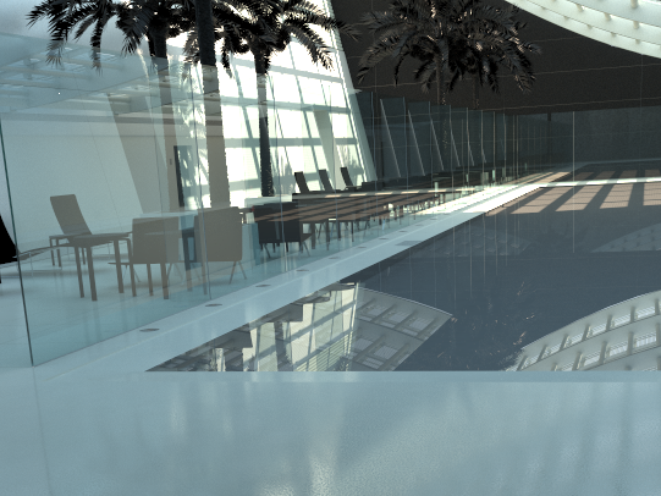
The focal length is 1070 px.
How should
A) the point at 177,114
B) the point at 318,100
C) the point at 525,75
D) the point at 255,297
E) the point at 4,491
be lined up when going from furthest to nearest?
the point at 525,75, the point at 318,100, the point at 255,297, the point at 177,114, the point at 4,491

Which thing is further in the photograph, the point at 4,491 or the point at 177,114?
the point at 177,114

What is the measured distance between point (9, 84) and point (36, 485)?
14.5 feet

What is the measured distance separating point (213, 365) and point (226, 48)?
66.6 ft

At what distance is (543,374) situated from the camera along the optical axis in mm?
7598

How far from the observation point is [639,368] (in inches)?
302

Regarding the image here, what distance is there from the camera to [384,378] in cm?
776

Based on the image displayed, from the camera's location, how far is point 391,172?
2203 centimetres

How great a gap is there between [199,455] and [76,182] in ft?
15.2

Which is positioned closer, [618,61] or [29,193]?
[29,193]

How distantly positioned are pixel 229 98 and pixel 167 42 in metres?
16.0

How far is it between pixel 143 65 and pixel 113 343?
3038mm

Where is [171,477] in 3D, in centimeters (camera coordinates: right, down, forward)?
(-83, 118, 541)

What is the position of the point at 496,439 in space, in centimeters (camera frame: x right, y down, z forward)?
(92, 104, 579)

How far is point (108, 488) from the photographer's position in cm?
528

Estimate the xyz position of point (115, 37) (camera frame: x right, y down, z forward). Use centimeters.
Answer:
(-498, -475, 2604)

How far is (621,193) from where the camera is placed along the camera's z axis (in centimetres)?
3292

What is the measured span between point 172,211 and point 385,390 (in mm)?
5196

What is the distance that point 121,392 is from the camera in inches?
301

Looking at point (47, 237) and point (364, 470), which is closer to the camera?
point (364, 470)

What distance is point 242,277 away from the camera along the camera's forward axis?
45.0 feet

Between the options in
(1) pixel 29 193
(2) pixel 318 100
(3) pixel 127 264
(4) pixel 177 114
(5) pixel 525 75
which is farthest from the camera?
(5) pixel 525 75

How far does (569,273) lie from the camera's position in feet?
44.9
